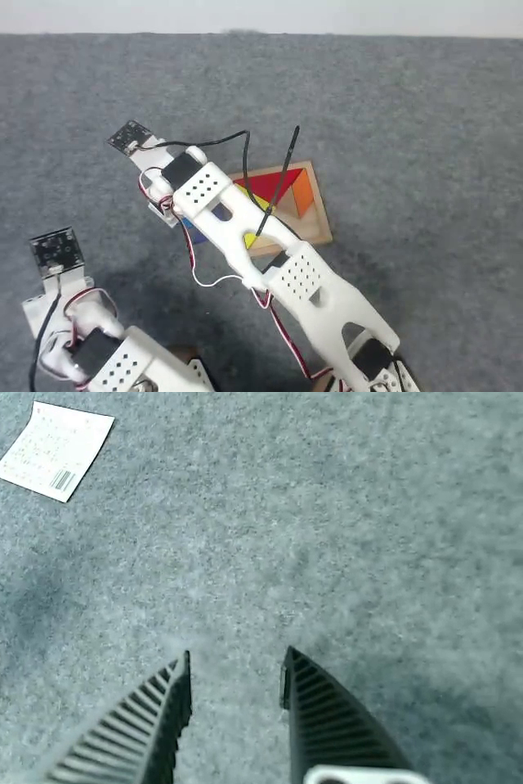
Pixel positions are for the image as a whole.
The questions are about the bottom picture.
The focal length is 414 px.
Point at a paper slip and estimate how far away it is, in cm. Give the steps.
Position in the image: (54, 450)
Endpoints: (28, 488), (76, 410)
Apparent span = √((76 − 28)² + (488 − 410)²) = 92 px
Physical span ≈ 6.3 cm
Depth = focal length × physical span ÷ apparent span = 414 × 6.3 ÷ 92 = 28.3 cm
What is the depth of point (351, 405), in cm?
19.8
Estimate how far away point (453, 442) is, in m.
0.177
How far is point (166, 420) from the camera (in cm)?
24.9
